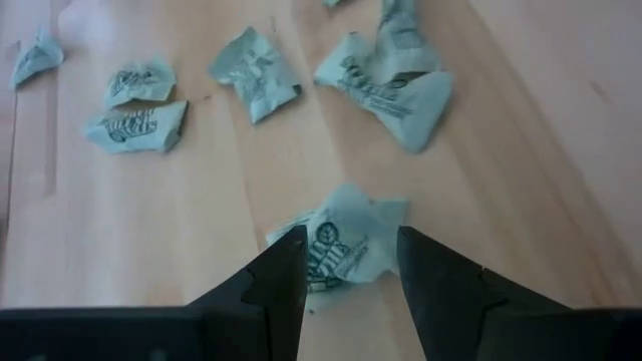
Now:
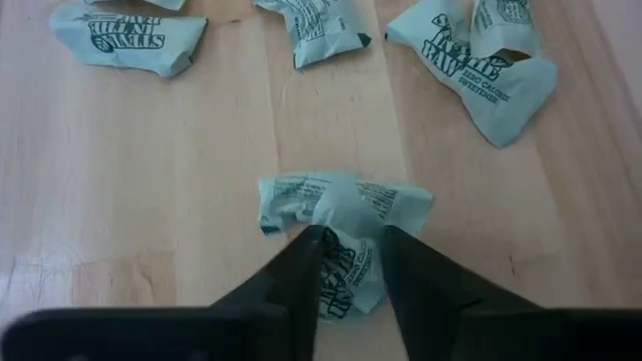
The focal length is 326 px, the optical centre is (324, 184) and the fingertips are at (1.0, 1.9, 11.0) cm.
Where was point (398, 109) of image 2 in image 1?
[333, 138]
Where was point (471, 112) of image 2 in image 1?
[390, 129]
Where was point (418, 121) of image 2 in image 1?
[350, 145]
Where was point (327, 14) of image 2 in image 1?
[265, 78]
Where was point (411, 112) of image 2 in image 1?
[343, 139]
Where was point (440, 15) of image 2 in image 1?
[347, 58]
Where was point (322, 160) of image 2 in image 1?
[280, 191]
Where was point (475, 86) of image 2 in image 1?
[382, 108]
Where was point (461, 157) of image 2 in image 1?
[388, 167]
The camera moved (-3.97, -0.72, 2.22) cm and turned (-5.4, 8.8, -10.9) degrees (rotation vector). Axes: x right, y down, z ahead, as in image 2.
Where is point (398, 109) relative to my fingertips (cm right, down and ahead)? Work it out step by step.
In image 1: (333, 138)
Lens distortion: small
With the camera's turn undone = (333, 138) rotated by (5.4, -8.8, 10.9) degrees = (294, 104)
Parallax in x = 294 - 398 = -104 px
Pixels from centre = 294 - 324 = -30 px
Depth = (focal length * move right - pixels from centre * move ahead) / parallax = (326 * (-3.97) - (-30) * 2.22) / (-104) = (-1294.22 - (-66.6)) / (-104) = -1227.62 / (-104) = 11.8 cm
Right of the camera = (x - centre x) * depth / focal length = (398 - 324) * 11.8 / 326 = 2.7 cm
Down from the camera = (y - centre y) * depth / focal length = (109 - 184) * 11.8 / 326 = -2.7 cm
Offset = (right, down, depth) - fingertips = (2.7, -2.7, 11.8) - (1.0, 1.9, 11.0) = (1.7, -4.6, 0.8) cm
Between the fingers? no
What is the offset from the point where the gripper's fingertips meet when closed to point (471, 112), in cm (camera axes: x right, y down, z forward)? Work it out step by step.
In image 1: (390, 129)
Lens distortion: small
With the camera's turn undone = (390, 129) rotated by (5.4, -8.8, 10.9) degrees = (352, 107)
Parallax in x = 352 - 471 = -119 px
Pixels from centre = 352 - 324 = 28 px
Depth = (focal length * move right - pixels from centre * move ahead) / parallax = (326 * (-3.97) - 28 * 2.22) / (-119) = (-1294.22 - 62.16) / (-119) = -1356.38 / (-119) = 11.4 cm
Right of the camera = (x - centre x) * depth / focal length = (471 - 324) * 11.4 / 326 = 5.1 cm
Down from the camera = (y - centre y) * depth / focal length = (112 - 184) * 11.4 / 326 = -2.5 cm
Offset = (right, down, depth) - fingertips = (5.1, -2.5, 11.4) - (1.0, 1.9, 11.0) = (4.1, -4.4, 0.4) cm
Between the fingers? no
